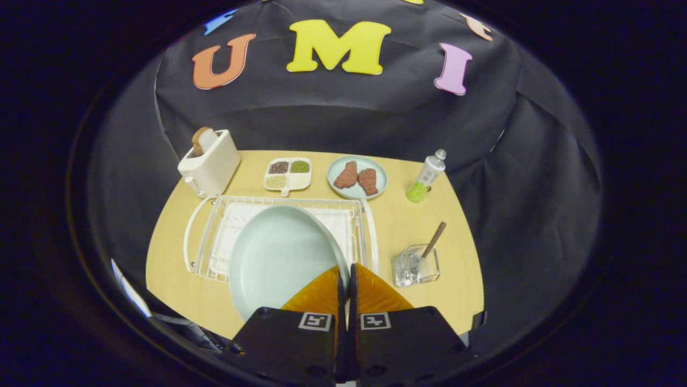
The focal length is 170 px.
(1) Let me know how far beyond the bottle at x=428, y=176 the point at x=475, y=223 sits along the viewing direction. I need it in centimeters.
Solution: 37.7 cm
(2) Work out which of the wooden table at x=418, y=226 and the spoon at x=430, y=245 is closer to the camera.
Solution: the spoon
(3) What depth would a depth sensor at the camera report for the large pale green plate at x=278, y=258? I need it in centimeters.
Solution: 19.4 cm
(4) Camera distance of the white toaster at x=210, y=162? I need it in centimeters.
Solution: 35.2 cm
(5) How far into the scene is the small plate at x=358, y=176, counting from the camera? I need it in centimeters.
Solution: 56.8 cm
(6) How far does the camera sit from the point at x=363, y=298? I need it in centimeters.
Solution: 9.0 cm
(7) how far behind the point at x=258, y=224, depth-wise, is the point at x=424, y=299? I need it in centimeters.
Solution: 12.6 cm
